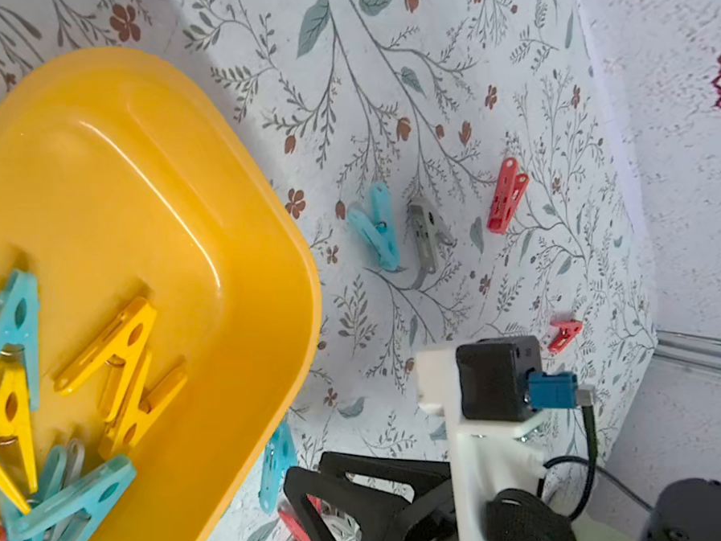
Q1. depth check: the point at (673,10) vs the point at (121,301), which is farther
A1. I'd go with the point at (673,10).

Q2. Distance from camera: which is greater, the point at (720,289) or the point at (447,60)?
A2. The point at (720,289), I'd say.

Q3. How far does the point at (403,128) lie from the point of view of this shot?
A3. 0.388 m, roughly.

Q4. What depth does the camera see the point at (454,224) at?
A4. The camera is 0.452 m from the point at (454,224).

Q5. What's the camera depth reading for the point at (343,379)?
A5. Around 0.376 m.

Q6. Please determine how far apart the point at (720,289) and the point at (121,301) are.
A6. Estimated: 0.822 m.

